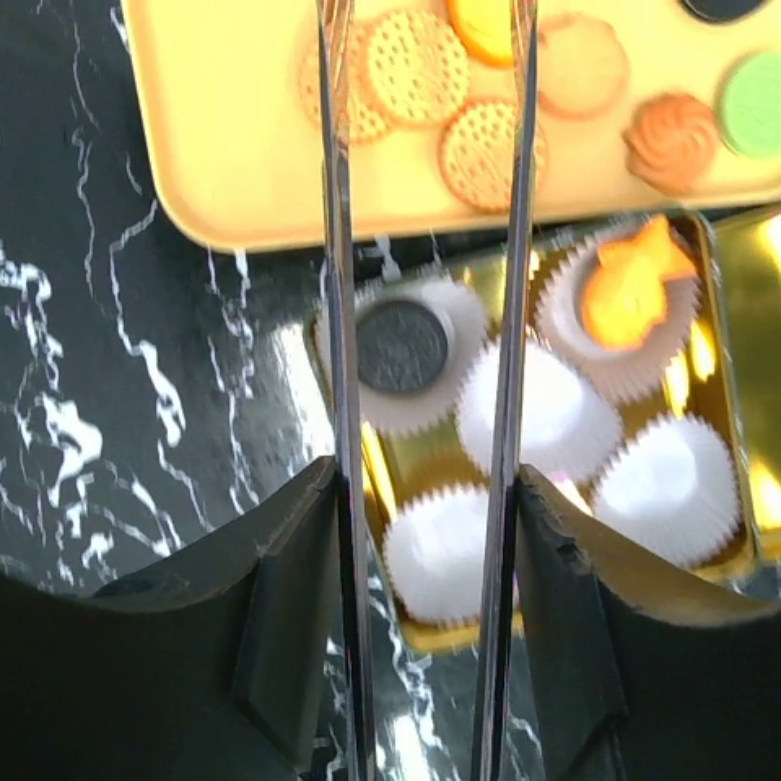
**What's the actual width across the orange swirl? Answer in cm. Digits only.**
3.8

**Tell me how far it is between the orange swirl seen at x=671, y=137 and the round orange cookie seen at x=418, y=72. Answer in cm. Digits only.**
11.3

